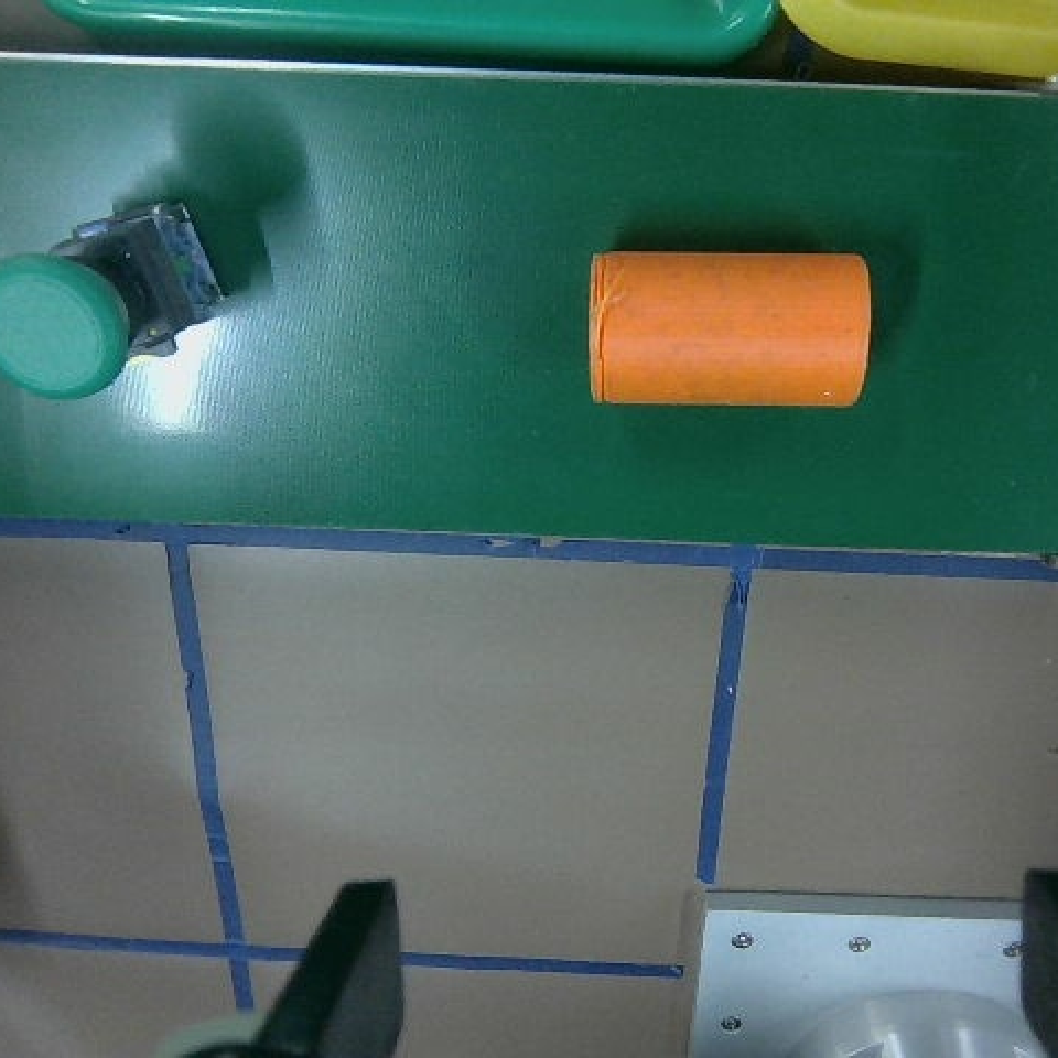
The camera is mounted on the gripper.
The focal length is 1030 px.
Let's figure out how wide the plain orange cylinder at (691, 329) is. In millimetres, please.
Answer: 43 millimetres
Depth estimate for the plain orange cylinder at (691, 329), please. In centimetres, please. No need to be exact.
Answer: 29 centimetres
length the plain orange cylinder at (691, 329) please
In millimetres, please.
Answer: 78 millimetres
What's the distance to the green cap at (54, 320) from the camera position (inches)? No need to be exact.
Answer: 10 inches
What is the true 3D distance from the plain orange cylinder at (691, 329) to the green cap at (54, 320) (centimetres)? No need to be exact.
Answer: 17 centimetres
